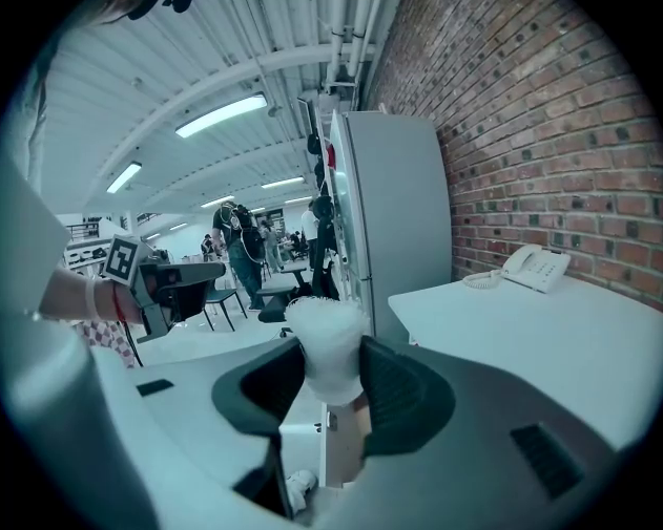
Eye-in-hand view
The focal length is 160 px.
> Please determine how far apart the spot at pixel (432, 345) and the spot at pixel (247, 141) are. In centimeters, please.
The distance is about 355.3 centimeters.
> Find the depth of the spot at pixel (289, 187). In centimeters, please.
About 373.9 centimeters.
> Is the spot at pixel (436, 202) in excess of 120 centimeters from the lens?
Nope.
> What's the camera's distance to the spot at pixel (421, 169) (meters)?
Approximately 0.642 meters.
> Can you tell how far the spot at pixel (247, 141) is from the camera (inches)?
The depth is 87.6 inches.
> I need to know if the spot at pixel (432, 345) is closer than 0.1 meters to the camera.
Nope.
